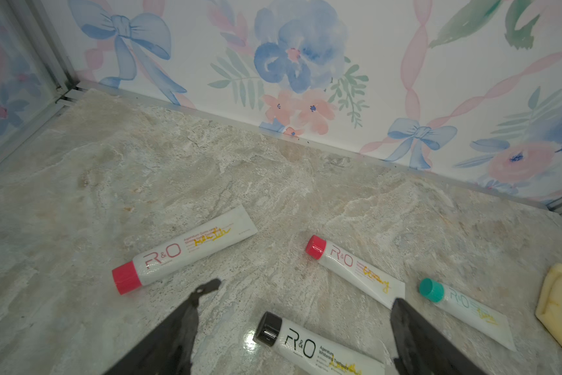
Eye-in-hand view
camera range to the black-capped tube @ [312, 347] (inches) = 9.2
the black-capped tube @ [312, 347] sideways distance from gripper (inches; positive means right) = 0.6
the black-capped tube @ [312, 347] vertical offset from gripper line, gripper frame (inches; positive means down) = 6.6
